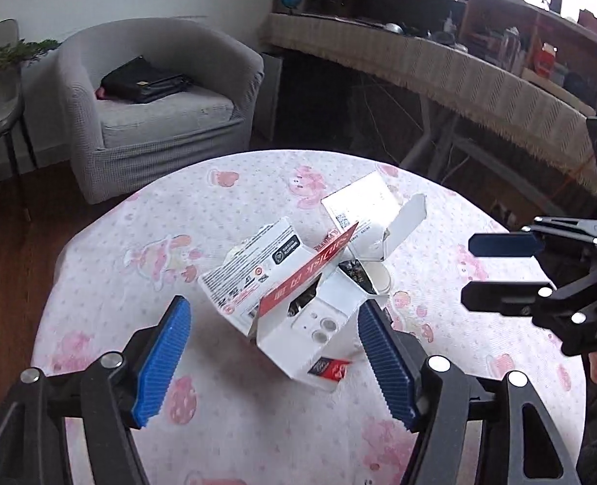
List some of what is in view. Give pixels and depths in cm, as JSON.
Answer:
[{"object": "long cloth-covered counter", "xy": [446, 68], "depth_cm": 70.1}]

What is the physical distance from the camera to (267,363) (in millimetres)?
168

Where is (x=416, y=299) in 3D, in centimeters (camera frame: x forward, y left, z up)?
(22.2, -9.3, -4.6)

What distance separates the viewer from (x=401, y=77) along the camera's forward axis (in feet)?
2.785

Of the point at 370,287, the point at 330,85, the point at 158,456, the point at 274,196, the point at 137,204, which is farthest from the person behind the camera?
the point at 330,85

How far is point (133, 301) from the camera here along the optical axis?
177mm

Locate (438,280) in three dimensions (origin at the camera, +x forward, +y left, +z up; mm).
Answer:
(242, -123, -34)

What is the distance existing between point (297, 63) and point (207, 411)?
4.986 ft

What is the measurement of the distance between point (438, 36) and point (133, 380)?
41.35 inches

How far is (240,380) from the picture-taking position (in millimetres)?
156

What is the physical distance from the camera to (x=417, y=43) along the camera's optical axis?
74.0 cm

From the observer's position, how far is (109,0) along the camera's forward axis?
31.17 inches

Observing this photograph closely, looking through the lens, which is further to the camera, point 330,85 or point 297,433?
point 330,85

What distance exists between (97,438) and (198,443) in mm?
102

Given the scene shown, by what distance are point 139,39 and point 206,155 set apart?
2.226 ft

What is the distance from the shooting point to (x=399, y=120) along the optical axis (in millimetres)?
1360

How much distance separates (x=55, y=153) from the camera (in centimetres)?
108.3

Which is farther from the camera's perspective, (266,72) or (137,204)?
(266,72)
